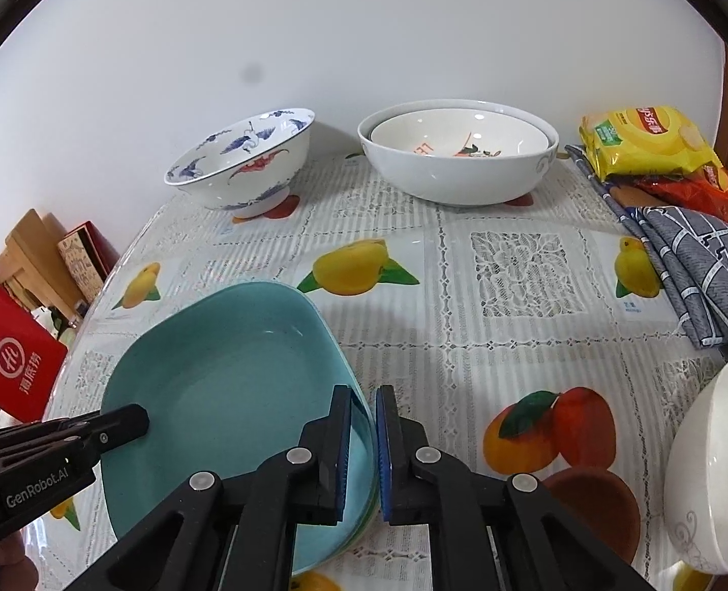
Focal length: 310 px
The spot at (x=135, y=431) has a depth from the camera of 124 mm.
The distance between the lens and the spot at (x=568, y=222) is 239 mm.
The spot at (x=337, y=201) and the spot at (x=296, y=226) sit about 50 mm from each other.
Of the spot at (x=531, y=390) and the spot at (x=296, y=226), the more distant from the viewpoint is the spot at (x=296, y=226).
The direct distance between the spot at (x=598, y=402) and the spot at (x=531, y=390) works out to 46 mm.
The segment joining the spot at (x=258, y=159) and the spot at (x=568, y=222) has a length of 282 mm.
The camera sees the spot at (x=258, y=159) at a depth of 244 mm.
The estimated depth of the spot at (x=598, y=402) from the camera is 136 mm.
